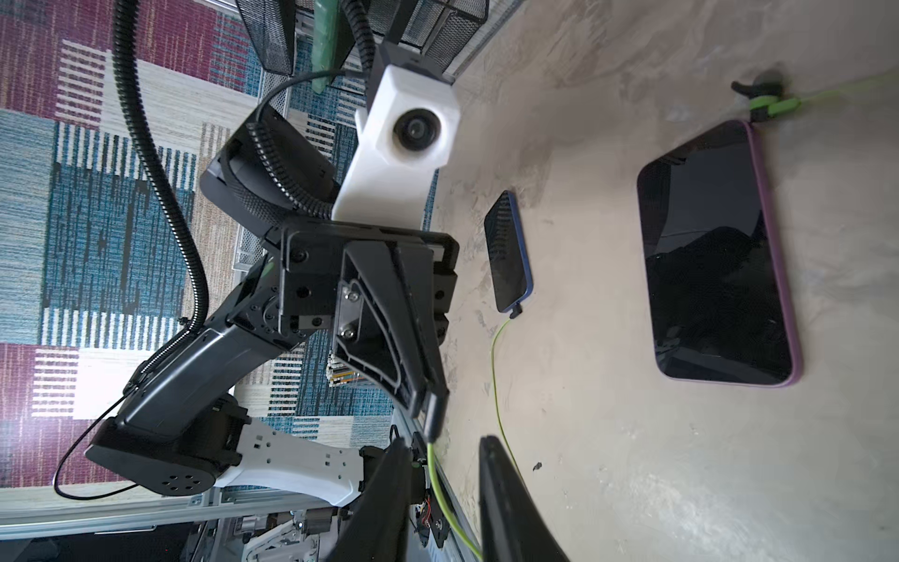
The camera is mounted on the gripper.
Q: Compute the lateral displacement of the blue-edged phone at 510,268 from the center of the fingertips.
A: right by 8.3 centimetres
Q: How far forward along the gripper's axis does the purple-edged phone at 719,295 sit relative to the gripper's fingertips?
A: 10.6 centimetres
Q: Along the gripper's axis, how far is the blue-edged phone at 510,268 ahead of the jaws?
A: 31.2 centimetres
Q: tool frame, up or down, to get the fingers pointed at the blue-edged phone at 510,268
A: down
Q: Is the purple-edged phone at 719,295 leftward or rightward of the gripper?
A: right
